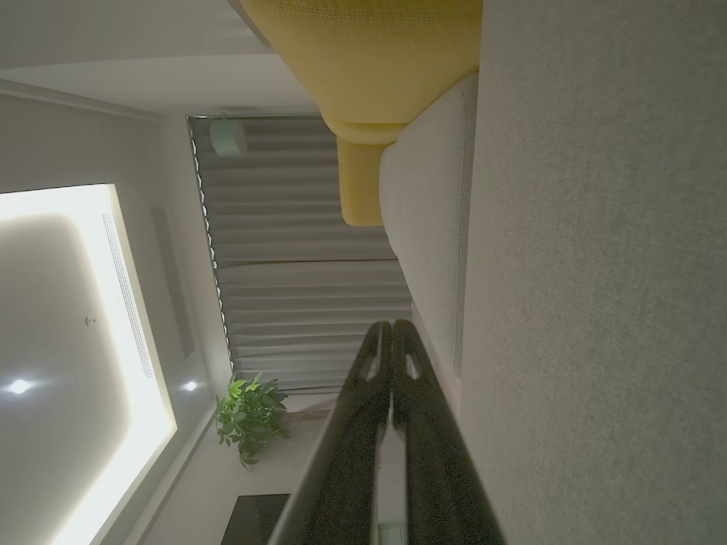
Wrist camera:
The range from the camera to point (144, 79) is 2.185 meters.
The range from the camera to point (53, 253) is 2.281 meters.
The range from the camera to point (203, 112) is 3.458 meters.
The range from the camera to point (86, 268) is 2.522 meters.
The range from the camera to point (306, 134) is 3.740 meters.
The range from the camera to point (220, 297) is 4.151 meters.
